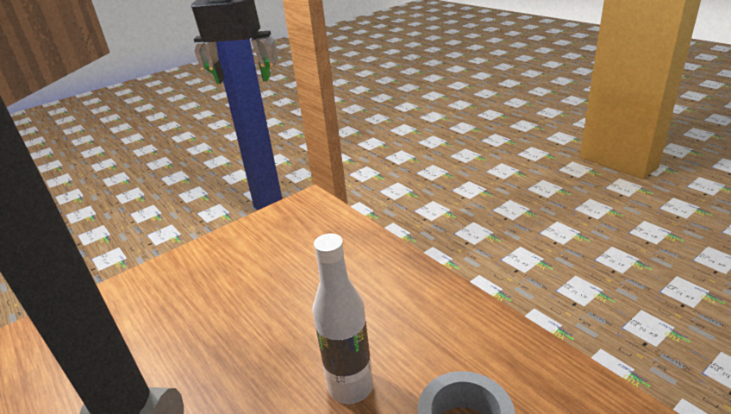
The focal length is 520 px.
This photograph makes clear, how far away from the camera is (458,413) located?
62.7 cm

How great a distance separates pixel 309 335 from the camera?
2.472 feet

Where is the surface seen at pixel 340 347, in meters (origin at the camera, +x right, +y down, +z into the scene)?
(-0.028, 0.160, 0.595)

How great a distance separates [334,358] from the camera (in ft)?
1.995

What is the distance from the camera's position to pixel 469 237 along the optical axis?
2231mm

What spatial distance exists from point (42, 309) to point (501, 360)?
0.530 metres

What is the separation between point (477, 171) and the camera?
106.11 inches

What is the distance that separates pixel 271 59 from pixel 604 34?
2057 millimetres

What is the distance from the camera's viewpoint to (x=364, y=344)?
61.4cm

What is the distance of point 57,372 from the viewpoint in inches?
29.02

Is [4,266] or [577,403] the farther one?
[577,403]

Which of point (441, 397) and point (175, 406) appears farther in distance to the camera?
point (441, 397)

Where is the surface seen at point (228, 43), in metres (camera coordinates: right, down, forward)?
(-0.547, -0.649, 2.069)

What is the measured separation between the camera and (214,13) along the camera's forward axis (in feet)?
2.459

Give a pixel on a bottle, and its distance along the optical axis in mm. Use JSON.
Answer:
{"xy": [340, 325], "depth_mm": 577}

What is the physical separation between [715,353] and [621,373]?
1.039 feet

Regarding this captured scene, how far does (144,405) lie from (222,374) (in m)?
0.213

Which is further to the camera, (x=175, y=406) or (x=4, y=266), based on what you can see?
(x=175, y=406)
